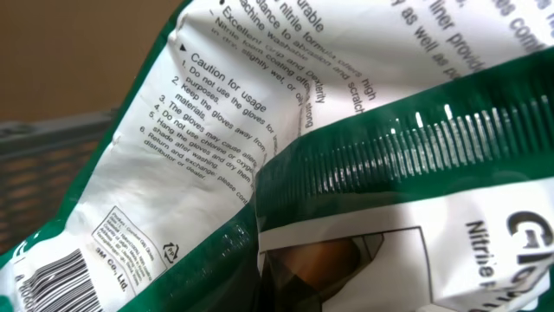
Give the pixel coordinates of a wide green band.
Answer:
(415, 139)

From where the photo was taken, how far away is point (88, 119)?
1.279ft

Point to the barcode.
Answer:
(52, 278)

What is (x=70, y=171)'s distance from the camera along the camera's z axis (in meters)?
0.40

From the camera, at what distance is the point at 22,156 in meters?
0.35

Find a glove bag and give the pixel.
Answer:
[216, 104]

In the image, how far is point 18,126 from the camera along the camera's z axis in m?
0.35

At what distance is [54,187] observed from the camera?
0.40 meters
